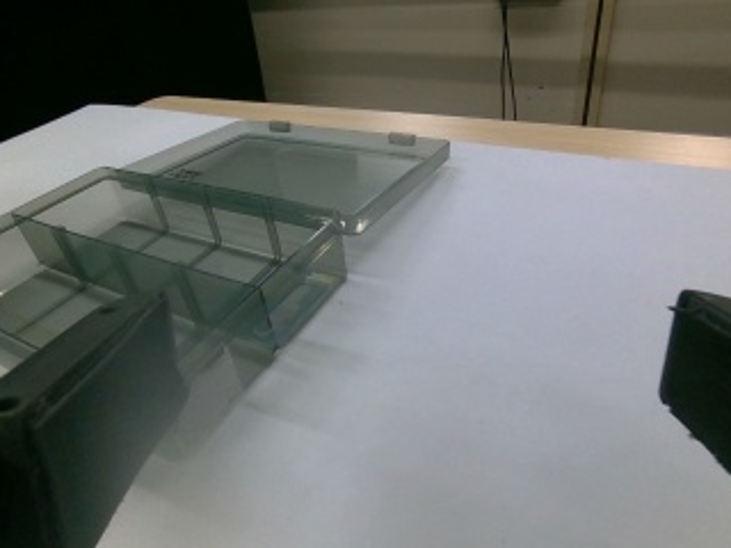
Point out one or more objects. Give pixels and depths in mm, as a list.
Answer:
- box (172, 240): 324 mm

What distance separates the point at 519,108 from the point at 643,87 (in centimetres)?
31.9

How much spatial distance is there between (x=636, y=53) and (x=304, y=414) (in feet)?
4.610

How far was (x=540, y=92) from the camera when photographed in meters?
1.393

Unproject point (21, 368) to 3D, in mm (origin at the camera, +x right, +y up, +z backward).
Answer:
(-44, -12, -64)

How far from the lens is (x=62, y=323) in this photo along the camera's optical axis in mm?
268

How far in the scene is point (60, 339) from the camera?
7.1 centimetres

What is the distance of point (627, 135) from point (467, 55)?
1.112m

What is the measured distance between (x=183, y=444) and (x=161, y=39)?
3.578 ft

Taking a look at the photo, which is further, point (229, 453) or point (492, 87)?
point (492, 87)

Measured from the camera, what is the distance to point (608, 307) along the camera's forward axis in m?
0.227

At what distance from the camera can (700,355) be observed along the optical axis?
82mm

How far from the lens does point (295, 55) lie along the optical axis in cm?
161.8

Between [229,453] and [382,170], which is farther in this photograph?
[382,170]

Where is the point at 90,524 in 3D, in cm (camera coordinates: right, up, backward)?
(-3.6, -3.3, -6.5)

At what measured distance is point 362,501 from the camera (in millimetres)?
170

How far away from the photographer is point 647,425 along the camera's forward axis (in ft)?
0.582

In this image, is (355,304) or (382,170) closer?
(355,304)
